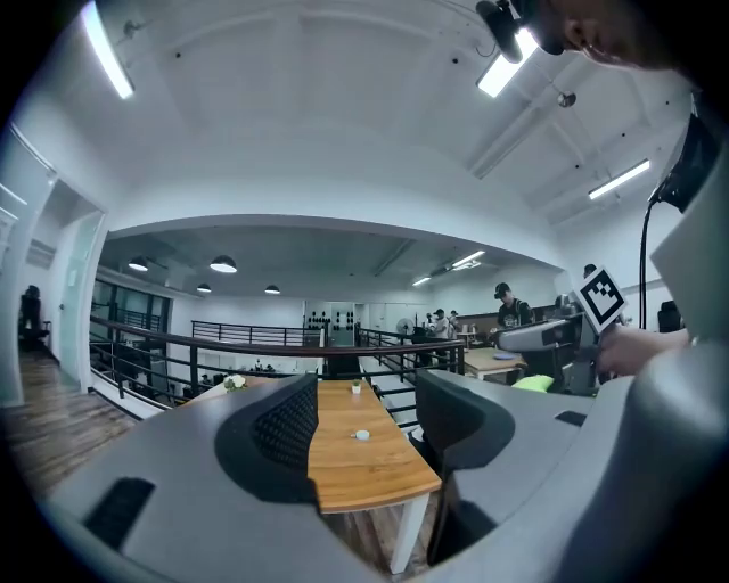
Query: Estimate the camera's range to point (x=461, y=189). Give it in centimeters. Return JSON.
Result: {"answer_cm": 203.8}
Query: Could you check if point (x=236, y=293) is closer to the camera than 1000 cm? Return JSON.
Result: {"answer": true}
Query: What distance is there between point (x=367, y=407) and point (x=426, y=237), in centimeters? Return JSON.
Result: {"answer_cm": 172.3}
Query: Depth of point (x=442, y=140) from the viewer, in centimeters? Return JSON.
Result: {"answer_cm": 187.0}
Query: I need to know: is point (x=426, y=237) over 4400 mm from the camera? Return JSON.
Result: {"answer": false}
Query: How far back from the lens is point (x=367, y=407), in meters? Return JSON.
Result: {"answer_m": 0.796}
